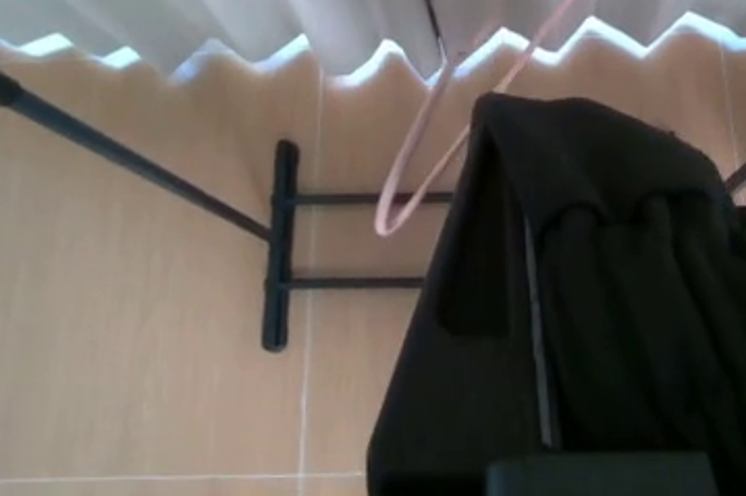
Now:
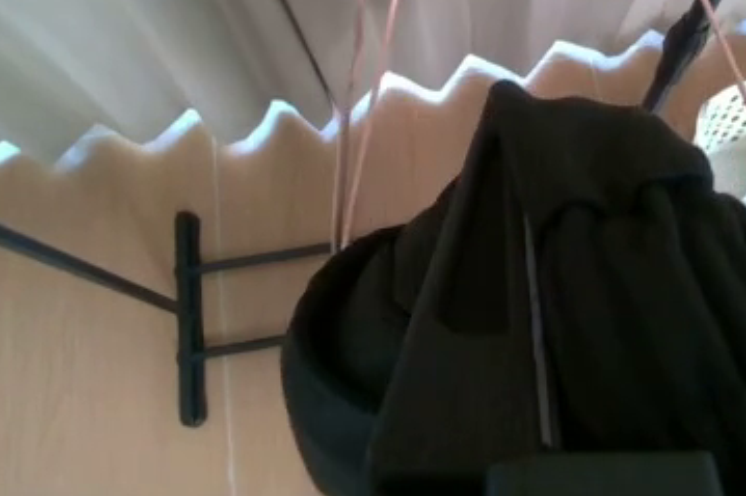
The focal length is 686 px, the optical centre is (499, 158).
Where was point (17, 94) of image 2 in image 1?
[143, 4]
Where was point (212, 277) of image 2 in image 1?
[306, 210]
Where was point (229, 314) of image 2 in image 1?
[318, 249]
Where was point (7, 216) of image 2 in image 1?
[122, 121]
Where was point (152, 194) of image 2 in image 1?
[257, 116]
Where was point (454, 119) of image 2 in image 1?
[568, 82]
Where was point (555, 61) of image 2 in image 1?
[682, 34]
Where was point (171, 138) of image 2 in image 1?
[281, 60]
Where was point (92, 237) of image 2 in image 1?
[197, 153]
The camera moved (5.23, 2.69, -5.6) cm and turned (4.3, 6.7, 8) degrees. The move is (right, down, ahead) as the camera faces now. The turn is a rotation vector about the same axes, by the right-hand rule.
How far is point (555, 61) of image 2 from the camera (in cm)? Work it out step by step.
In image 1: (682, 34)
Lens distortion: small
Without the rotation = (682, 34) rotated by (-4.3, -6.7, -8) degrees = (582, 71)
Shift in x = 582 - 555 = 27 px
Pixels from centre = 582 - 499 = 83 px
Depth = (focal length * move right - pixels from centre * move ahead) / shift = (686 * 5.23 - 83 * (-5.6)) / 27 = (3587.78 - (-464.8)) / 27 = 4052.58 / 27 = 150.1 cm
